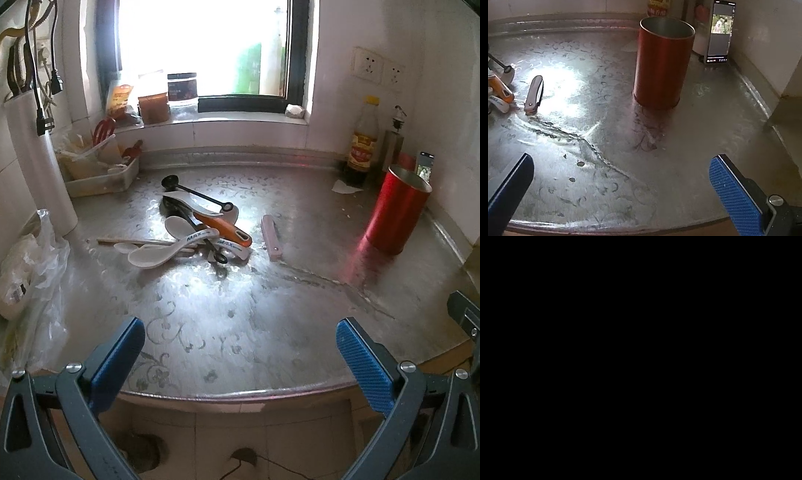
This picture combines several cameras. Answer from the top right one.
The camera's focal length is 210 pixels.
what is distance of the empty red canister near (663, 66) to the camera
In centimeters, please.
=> Approximately 31.3 centimeters
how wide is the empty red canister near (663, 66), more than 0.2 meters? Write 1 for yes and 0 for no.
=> 0
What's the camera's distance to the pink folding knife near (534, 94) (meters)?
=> Approximately 0.365 meters
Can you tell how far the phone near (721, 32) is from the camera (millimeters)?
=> Approximately 450 millimeters
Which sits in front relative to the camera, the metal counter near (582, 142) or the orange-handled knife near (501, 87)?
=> The metal counter
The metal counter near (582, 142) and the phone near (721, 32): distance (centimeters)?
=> Approximately 39.5 centimeters
